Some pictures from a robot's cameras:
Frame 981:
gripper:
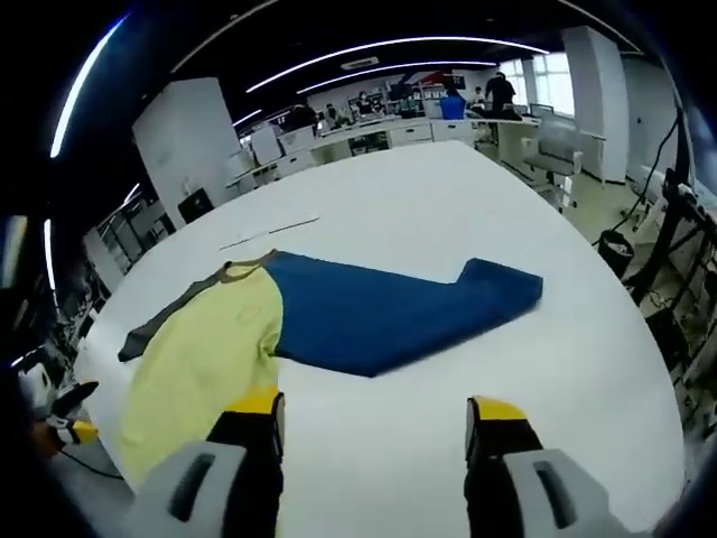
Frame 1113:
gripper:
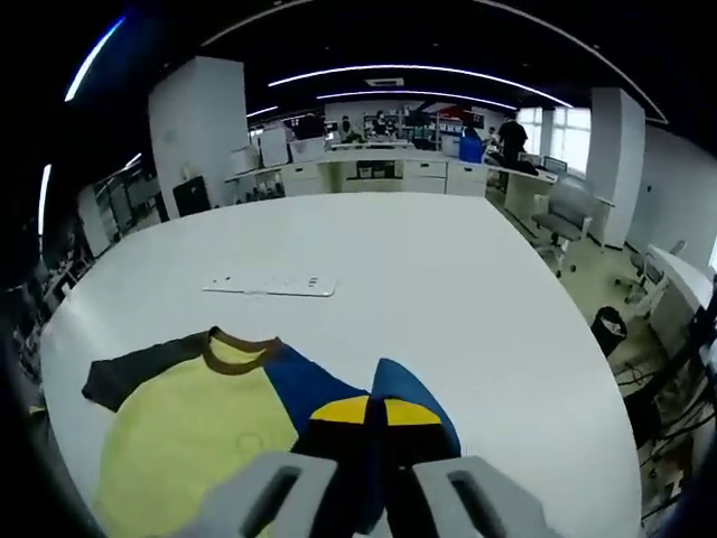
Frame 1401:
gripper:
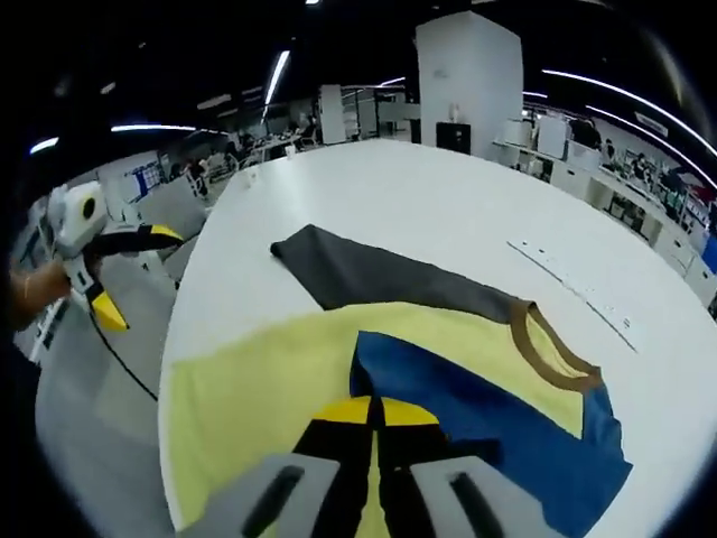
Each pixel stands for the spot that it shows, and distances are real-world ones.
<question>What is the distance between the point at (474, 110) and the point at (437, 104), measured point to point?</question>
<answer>52.9 cm</answer>
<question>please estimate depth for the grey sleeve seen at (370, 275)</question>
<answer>30.7 cm</answer>
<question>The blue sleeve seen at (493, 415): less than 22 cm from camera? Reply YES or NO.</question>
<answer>YES</answer>
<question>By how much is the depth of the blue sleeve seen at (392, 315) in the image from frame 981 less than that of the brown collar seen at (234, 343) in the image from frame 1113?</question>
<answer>6.2 cm</answer>
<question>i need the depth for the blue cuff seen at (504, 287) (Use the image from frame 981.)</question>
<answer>20.3 cm</answer>
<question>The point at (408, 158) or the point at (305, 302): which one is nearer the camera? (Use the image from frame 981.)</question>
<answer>the point at (305, 302)</answer>
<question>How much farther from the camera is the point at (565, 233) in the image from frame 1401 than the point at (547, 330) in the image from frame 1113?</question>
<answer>8.5 cm</answer>
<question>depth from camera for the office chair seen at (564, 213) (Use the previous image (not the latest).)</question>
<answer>162.7 cm</answer>
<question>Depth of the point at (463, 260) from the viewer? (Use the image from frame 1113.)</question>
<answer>45.3 cm</answer>
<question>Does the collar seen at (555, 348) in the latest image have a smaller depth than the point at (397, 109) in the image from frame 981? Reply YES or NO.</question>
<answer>YES</answer>
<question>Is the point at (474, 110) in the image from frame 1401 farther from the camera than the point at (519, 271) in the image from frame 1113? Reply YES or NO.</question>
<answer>YES</answer>
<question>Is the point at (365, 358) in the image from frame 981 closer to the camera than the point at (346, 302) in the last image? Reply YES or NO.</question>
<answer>YES</answer>
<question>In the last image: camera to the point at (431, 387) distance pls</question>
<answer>15.6 cm</answer>
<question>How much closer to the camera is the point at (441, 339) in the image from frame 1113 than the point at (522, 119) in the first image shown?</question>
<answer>126.0 cm</answer>
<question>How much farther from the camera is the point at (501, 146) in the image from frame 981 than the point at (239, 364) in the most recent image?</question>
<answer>224.4 cm</answer>
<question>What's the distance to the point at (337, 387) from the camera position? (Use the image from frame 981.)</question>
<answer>18.9 cm</answer>
